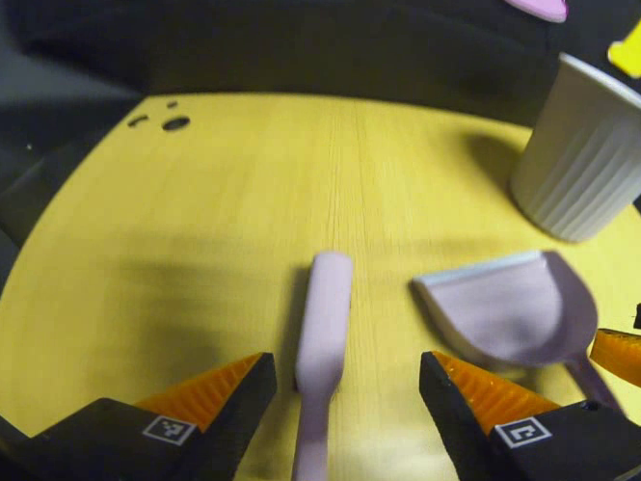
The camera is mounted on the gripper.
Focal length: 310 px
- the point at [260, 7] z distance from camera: 0.359 m
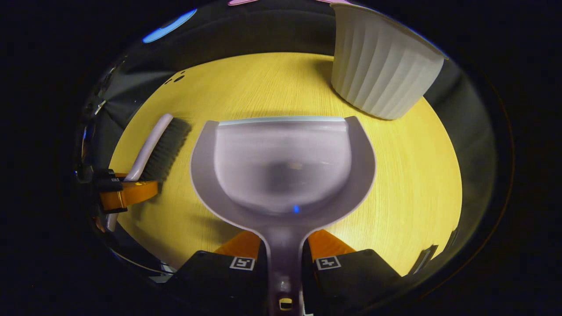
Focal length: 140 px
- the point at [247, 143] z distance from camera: 0.176 m
